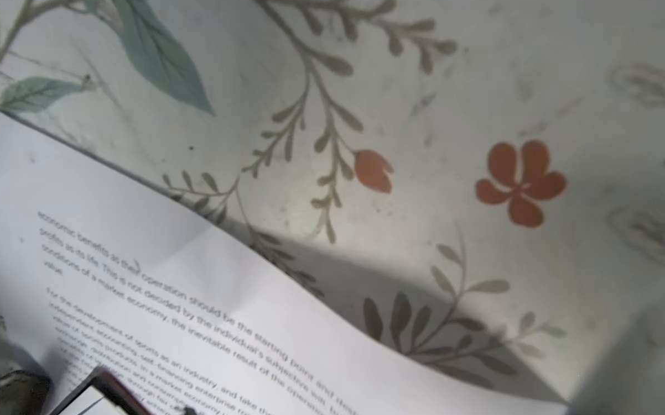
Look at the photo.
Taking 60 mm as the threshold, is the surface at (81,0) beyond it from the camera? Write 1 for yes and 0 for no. 1
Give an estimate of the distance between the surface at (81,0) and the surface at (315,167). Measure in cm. around 7.0 cm
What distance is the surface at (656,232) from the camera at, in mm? around 63 mm
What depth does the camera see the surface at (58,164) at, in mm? around 129 mm
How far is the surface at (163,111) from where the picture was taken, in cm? around 10.4 cm
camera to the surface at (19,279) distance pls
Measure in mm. around 165 mm
